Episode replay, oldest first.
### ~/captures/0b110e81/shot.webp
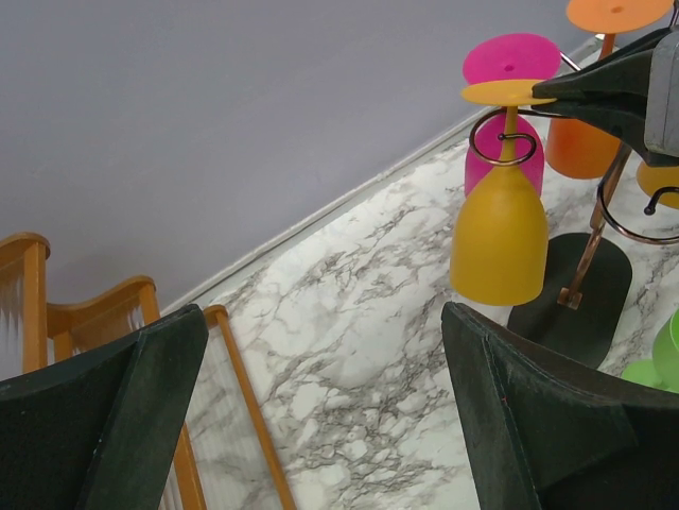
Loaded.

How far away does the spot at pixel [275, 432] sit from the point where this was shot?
Roughly 567 mm.
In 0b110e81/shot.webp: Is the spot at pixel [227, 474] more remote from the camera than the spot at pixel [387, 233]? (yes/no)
No.
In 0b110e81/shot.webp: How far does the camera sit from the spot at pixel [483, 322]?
Roughly 119 mm.
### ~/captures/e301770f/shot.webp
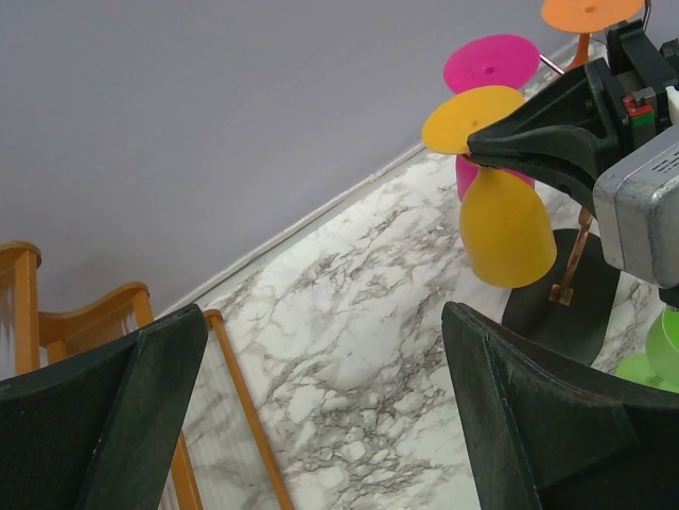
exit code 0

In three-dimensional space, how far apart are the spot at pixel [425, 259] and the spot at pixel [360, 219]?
Roughly 146 mm.
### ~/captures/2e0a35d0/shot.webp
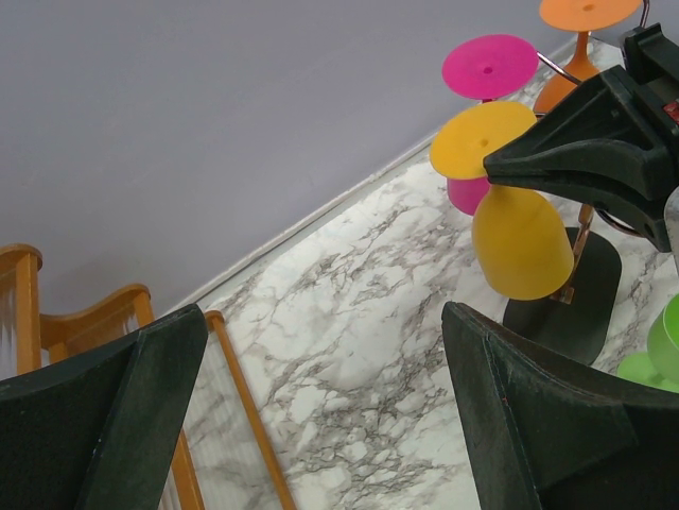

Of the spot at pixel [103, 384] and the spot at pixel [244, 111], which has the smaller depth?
The spot at pixel [103, 384].
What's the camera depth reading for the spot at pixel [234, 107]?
Roughly 568 mm.
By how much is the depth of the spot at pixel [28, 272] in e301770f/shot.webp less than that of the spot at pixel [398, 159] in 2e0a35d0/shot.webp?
356 mm.
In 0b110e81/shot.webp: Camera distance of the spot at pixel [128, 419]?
Roughly 94 mm.
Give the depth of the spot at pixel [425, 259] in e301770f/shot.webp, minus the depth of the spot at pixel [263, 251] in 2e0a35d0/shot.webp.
-101 mm.
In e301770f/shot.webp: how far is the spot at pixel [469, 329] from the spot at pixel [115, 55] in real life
Roughly 506 mm.
